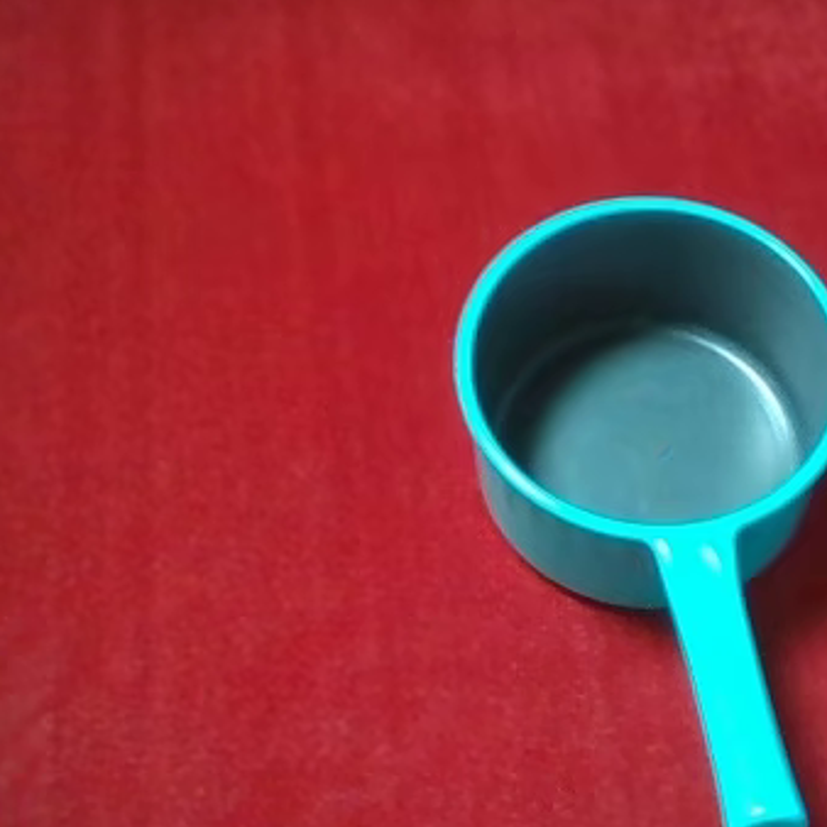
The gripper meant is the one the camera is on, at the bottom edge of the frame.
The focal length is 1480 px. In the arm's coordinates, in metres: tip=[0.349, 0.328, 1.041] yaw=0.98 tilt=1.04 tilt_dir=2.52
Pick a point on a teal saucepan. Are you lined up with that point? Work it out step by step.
Teal saucepan: at (654, 358)
Spot straight below the gripper: below the image
Offset right in the image ≈ 0.051 m
Offset up in the image ≈ 0.257 m
Image right, in the arm's axes = (cos(yaw), sin(yaw)) = (cos(0.98), sin(0.98)) = (0.557, 0.830)
Image up, in the arm's axes = (-sin(yaw), cos(yaw)) = (-0.830, 0.557)
Move = offset right · image right + offset up · image up = 0.051 · (0.557, 0.830) + 0.257 · (-0.830, 0.557) = (-0.185, 0.185) m
Goal = tip + move = (0.349, 0.328) + (-0.185, 0.185) = (0.164, 0.513) m
Distance to move = √((-0.185)² + 0.185²) = 0.262 m
Lined up (within 0.02 m)? 0.262 ≥ 0.02, so no
